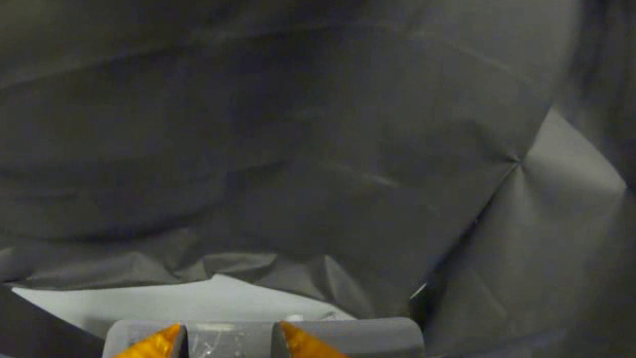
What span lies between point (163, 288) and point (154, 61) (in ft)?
1.955

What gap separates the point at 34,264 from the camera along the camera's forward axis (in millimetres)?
604

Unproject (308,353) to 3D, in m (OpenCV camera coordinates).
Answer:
(0.000, 0.081, 0.119)

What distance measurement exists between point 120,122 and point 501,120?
57.9cm

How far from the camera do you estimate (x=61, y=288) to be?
0.616 m

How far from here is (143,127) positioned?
413mm

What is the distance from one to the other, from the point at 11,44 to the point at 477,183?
0.763m

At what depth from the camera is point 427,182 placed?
0.586m

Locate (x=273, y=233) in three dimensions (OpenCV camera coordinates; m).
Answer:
(-0.086, 0.123, 0.649)

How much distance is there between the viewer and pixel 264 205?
59.7 centimetres

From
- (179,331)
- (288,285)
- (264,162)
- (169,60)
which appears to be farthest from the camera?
(288,285)

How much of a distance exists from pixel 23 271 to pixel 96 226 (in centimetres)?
38.6

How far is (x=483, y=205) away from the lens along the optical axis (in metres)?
0.589

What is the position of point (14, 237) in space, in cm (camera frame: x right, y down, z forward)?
(-72.5, 15.4, 54.1)

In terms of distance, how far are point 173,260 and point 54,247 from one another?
0.314 m

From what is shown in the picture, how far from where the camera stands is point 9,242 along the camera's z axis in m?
0.551

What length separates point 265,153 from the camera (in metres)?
0.501

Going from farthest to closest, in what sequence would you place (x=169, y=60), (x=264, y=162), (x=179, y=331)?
(x=264, y=162) → (x=169, y=60) → (x=179, y=331)

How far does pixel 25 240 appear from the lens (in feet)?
1.822

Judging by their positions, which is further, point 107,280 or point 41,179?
point 107,280

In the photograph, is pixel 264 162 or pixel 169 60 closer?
pixel 169 60

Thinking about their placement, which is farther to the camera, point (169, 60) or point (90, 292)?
point (90, 292)

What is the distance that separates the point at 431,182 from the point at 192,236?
0.481 m
